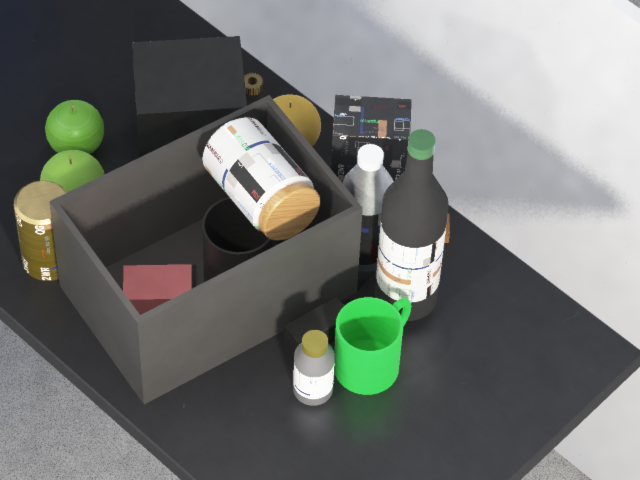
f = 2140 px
Estimate the real-world distance between the jar at (261, 178) and the mug at (369, 344). -> approximately 0.25 m
Not the pixel distance, the real one: how far is the spot at pixel (555, 85) from the bottle at (413, 231)? -> approximately 0.58 m
How much distance separates the camera from the bottle at (413, 231)? -> approximately 2.43 m
Estimate the camera's range to the box at (185, 86). -> approximately 2.67 m
How far does the box at (185, 86) sit from the spot at pixel (159, 212)? -> approximately 0.18 m
How far is the jar at (261, 178) from where the picture was taken? -> approximately 2.45 m
